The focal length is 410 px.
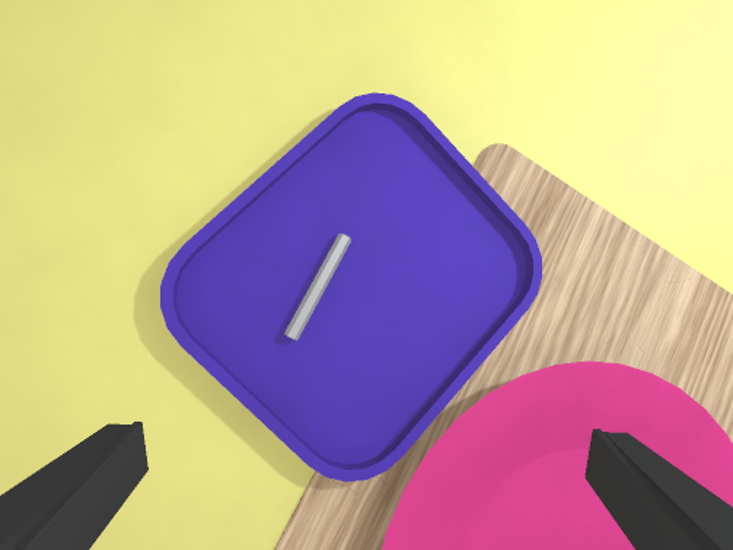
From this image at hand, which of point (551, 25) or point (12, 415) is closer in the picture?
point (12, 415)

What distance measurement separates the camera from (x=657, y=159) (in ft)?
0.91

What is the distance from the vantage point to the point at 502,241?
246 millimetres

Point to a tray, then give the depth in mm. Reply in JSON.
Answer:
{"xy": [381, 301], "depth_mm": 228}

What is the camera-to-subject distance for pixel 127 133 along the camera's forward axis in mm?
211

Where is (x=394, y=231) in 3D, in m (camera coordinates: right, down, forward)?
(0.016, -0.025, 0.232)

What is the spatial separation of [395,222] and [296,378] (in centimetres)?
10.1

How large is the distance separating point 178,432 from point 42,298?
0.303 feet

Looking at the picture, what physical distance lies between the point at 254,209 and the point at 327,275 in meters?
0.05

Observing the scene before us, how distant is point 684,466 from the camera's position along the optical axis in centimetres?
25.3

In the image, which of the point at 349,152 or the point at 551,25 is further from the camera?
the point at 551,25

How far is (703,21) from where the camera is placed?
29.4 cm

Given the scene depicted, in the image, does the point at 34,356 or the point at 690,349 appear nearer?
the point at 34,356

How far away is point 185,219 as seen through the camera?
0.703ft

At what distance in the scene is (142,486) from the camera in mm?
203

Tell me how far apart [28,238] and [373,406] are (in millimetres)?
192

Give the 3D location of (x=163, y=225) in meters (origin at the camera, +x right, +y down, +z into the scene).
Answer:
(-0.105, -0.026, 0.212)

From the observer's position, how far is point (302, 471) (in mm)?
218
